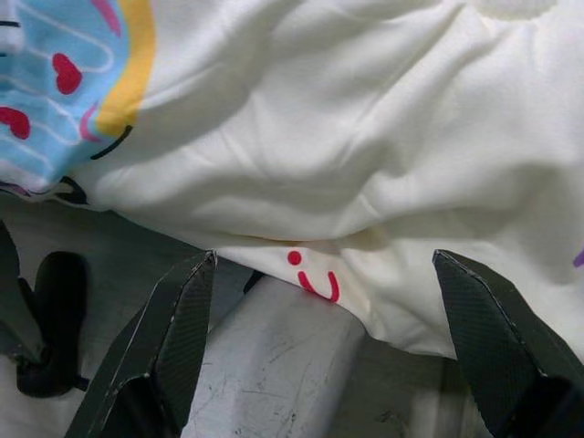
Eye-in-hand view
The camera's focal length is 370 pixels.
Q1. How far into the scene is the point at (76, 423), counting from the camera?
A1. roughly 6.1cm

Q2. Checking: how far is the point at (465, 106) from my camera right now?
A2. roughly 12.5cm

Q3. Could you estimate how far the point at (175, 165) is from the camera?
A3. roughly 15.7cm

Q4. Is the point at (109, 390) nearer to the camera than the point at (264, 234), or the other way round?
A4. the point at (109, 390)

Q5. Looking at this photo, what's the depth of the point at (387, 241)?
A5. roughly 18.1cm

Q6. Tell me the distance from the viewpoint to the point at (178, 290).
A6. roughly 8.4cm

Q7. The point at (109, 390) to the point at (175, 165), how far?
A7. roughly 10.8cm

